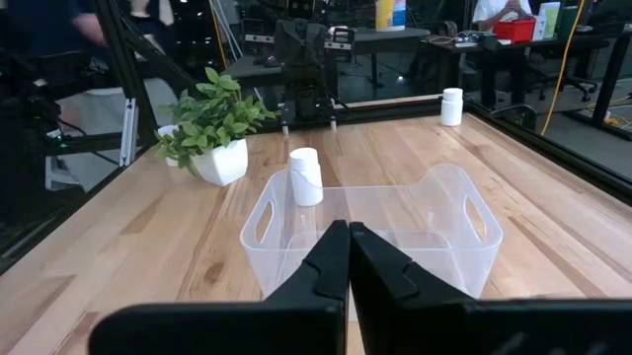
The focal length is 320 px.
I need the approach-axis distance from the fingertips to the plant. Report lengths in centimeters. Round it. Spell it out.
thirty-six centimetres
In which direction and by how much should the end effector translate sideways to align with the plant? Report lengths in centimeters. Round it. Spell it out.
left by sixteen centimetres
